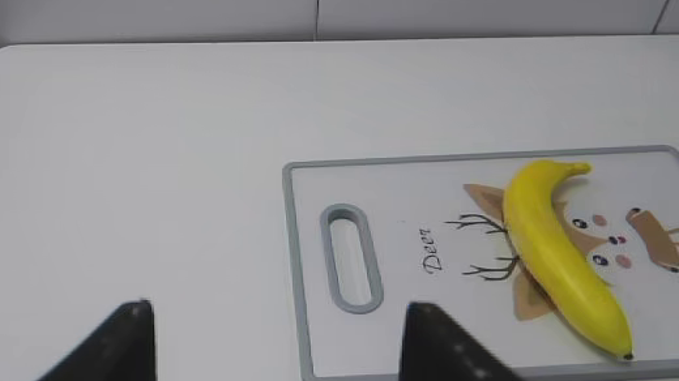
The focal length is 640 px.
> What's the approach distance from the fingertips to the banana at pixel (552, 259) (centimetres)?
Around 31.8 centimetres forward.
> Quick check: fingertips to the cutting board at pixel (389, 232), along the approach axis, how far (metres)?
About 0.386 metres.
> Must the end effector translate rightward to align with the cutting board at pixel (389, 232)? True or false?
True.
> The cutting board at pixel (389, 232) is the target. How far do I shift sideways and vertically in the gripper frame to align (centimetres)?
Go 10.0 centimetres right and 15.7 centimetres down.
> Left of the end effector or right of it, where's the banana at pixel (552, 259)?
My answer: right.
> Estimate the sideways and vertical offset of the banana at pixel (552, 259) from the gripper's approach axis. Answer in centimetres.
Move 20.5 centimetres right and 14.5 centimetres down.
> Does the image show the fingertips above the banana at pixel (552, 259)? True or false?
False.
